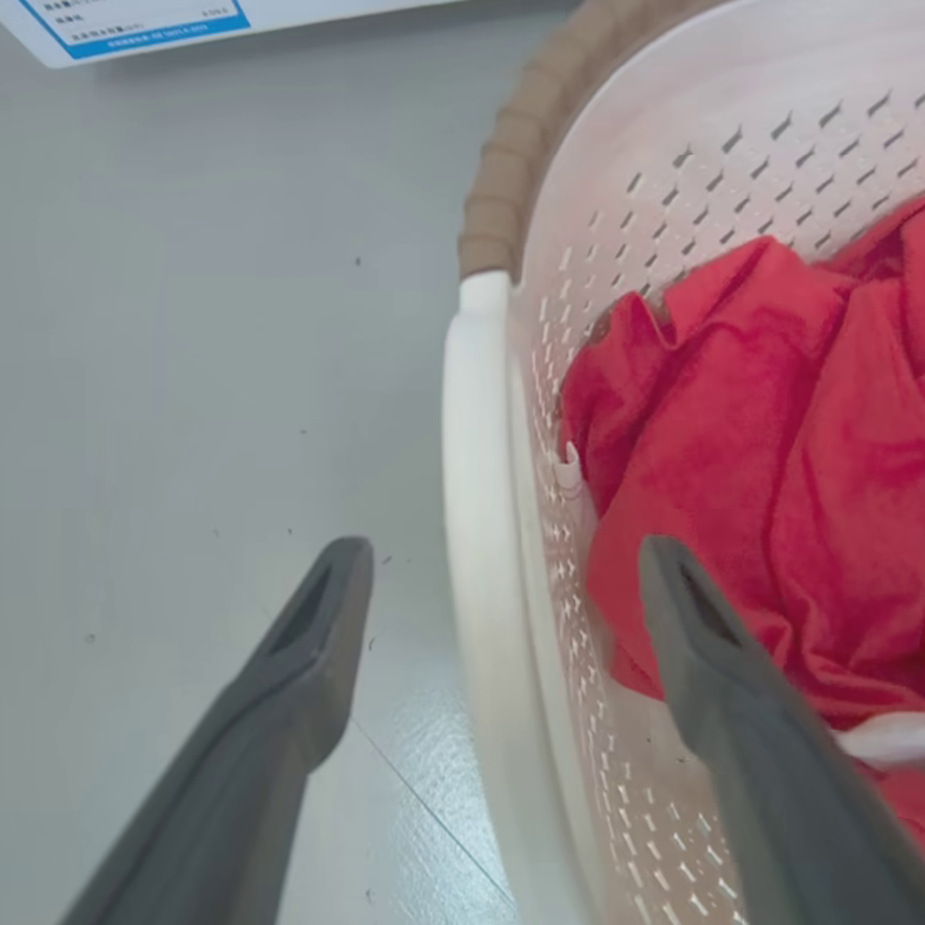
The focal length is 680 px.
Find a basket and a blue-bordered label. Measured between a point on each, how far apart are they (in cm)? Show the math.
Basket: at (739, 111), depth ≈ 16.5 cm
Blue-bordered label: at (100, 14), depth ≈ 22.6 cm
Difference across the image ≈ 20.9 cm
Depth difference = 22.6 − 16.5 = 6.1 cm
Distance = √(difference across the image² + depth difference²) = √(20.9² + 6.1²) = 21.8 cm
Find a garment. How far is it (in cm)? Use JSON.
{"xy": [924, 425], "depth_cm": 19.1}
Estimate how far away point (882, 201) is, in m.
0.205
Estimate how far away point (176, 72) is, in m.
0.295
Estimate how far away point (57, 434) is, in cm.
28.6
